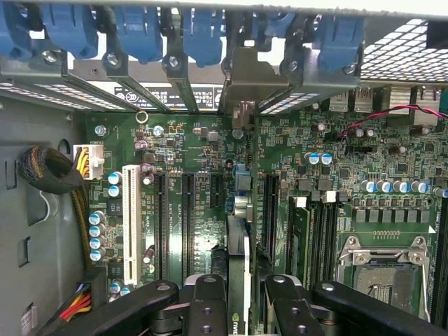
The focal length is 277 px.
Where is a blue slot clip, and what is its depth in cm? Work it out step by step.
Location: (140, 31)
Opposite edges: (119, 37), (158, 30)
Size in pixels = sqrt((158 - 119)^2 + (37 - 30)^2) = 40 px
Physical size: about 1.2 cm
Distance from the camera = focal length * physical size / size in pixels = 277 * 1.2 / 40 = 8.3 cm
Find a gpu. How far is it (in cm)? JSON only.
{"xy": [238, 259], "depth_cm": 13.2}
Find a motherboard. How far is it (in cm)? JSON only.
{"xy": [335, 175], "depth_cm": 21.1}
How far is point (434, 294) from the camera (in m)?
0.224
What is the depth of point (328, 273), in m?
0.216
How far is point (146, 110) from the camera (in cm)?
19.7
